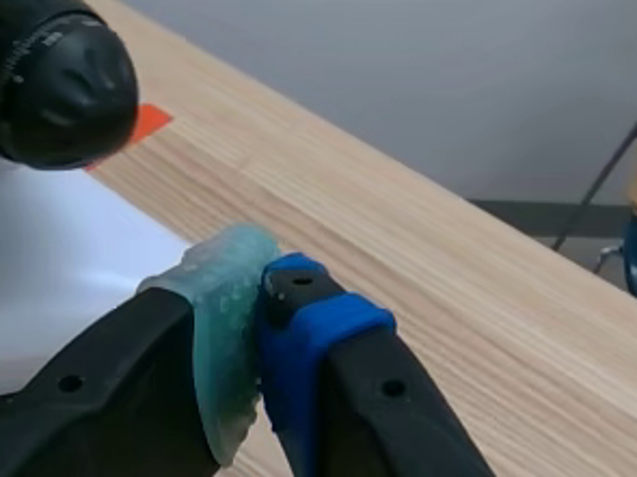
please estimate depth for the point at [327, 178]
Around 45.3 centimetres
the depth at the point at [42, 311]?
Around 28.7 centimetres
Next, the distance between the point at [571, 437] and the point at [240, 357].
Around 27.4 centimetres
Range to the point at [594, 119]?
Around 140.2 centimetres
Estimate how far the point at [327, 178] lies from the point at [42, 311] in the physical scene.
Around 20.1 centimetres
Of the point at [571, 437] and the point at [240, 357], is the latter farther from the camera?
Nope
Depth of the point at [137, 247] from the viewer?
Around 31.5 centimetres
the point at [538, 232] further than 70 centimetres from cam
Yep
